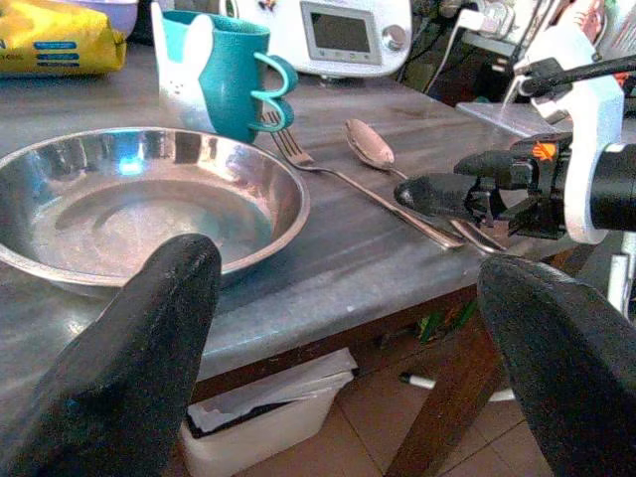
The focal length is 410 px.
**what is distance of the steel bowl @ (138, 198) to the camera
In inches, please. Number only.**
9.4

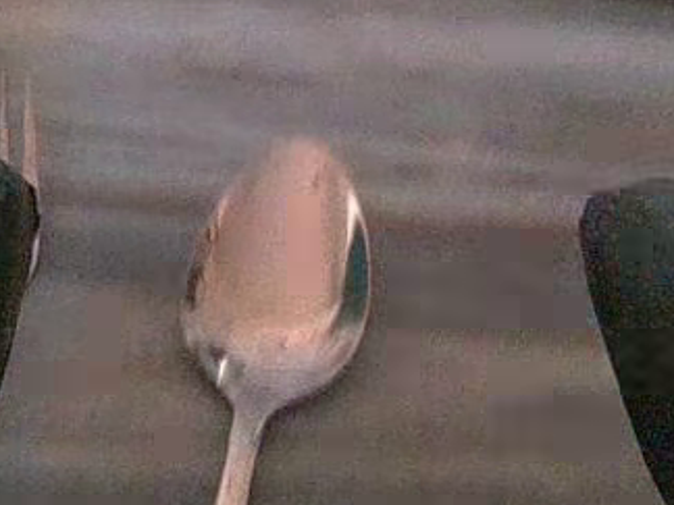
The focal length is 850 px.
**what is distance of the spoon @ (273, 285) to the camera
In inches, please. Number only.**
6.6

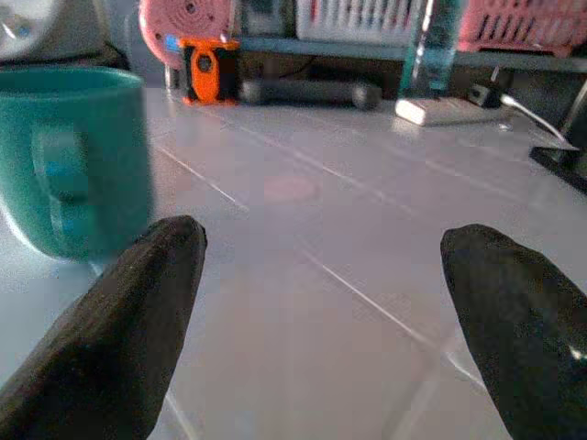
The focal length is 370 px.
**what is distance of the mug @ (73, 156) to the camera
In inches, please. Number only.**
6.3

